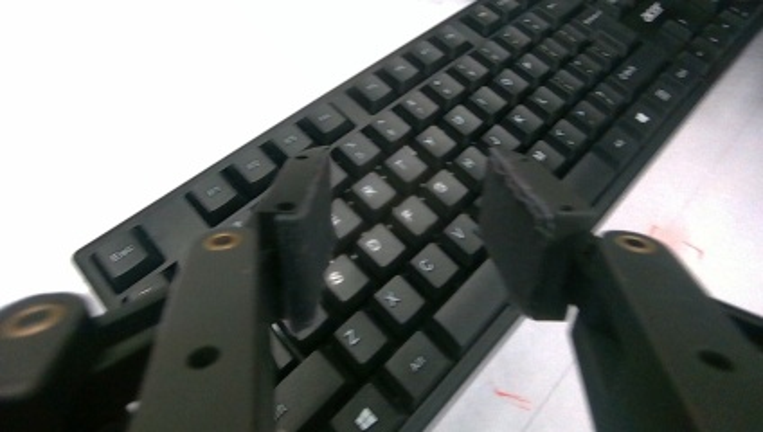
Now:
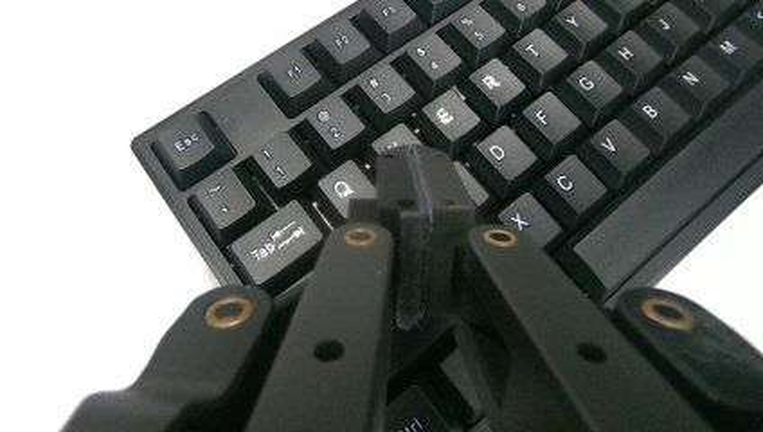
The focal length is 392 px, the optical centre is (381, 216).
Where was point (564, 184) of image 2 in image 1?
[425, 266]
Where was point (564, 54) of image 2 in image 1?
[423, 166]
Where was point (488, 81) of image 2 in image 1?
[366, 190]
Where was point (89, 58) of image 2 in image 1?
[37, 181]
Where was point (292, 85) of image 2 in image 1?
[212, 201]
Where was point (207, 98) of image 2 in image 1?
[142, 214]
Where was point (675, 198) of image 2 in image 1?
hidden
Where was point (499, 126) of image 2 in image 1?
[376, 224]
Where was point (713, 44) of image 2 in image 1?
[529, 154]
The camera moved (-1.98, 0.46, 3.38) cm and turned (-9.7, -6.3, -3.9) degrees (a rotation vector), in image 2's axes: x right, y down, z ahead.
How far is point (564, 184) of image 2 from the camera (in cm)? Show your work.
In image 1: (425, 266)
Lens distortion: small
Without the rotation = (425, 266) rotated by (9.7, 6.3, 3.9) degrees = (468, 204)
Shift in x = 468 − 564 = -96 px
Pixels from centre = 468 − 381 = 87 px
Depth = (focal length × move right − pixels from centre × move ahead) ÷ shift = (392 × (-1.98) − 87 × 3.38) ÷ (-96) = (-776.16 − 294.06) ÷ (-96) = -1070.22 ÷ (-96) = 11.1 cm
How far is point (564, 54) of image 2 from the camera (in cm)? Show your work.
In image 1: (423, 166)
Lens distortion: small
Without the rotation = (423, 166) rotated by (9.7, 6.3, 3.9) degrees = (476, 99)
Shift in x = 476 − 564 = -88 px
Pixels from centre = 476 − 381 = 95 px
Depth = (focal length × move right − pixels from centre × move ahead) ÷ shift = (392 × (-1.98) − 95 × 3.38) ÷ (-88) = (-776.16 − 321.1) ÷ (-88) = -1097.26 ÷ (-88) = 12.5 cm
